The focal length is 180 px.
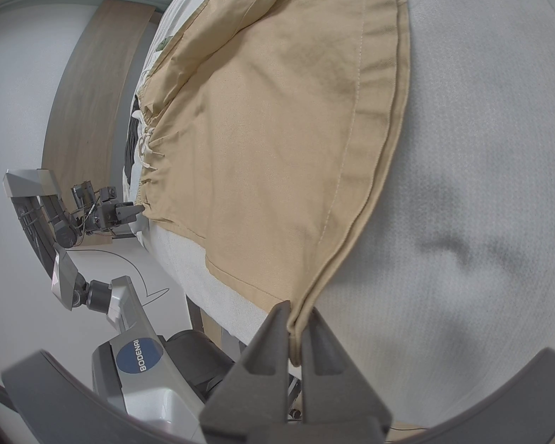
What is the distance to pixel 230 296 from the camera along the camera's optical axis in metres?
0.186

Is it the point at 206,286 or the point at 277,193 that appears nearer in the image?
the point at 277,193

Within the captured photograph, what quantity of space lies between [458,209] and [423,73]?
6.5 cm

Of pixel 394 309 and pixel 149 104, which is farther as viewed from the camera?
pixel 149 104

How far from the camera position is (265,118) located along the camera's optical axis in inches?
4.74

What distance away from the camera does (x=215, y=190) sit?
166 millimetres

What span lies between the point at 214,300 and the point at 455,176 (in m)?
0.251

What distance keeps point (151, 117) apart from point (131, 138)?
275 millimetres

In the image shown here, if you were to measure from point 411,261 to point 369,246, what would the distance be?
22mm

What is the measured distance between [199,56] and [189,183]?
0.516 feet

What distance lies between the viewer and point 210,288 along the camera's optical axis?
218mm

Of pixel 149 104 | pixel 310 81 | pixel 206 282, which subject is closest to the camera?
pixel 310 81

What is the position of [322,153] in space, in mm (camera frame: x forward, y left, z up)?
(96, -25, 38)

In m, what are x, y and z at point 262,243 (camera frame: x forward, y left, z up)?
(0.134, 0.011, -0.015)

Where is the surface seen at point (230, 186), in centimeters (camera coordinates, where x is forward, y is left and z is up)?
(15.0, 4.0, 2.9)

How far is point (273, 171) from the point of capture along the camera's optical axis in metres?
0.120

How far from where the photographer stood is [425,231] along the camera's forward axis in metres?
0.066

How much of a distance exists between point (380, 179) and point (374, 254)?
0.037 meters

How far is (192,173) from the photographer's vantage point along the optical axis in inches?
7.95

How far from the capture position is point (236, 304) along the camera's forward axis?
0.181 m

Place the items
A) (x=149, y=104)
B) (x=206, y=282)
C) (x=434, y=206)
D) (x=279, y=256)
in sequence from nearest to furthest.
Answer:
(x=434, y=206)
(x=279, y=256)
(x=206, y=282)
(x=149, y=104)

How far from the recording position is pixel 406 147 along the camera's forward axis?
0.215 ft

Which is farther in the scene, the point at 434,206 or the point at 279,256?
the point at 279,256
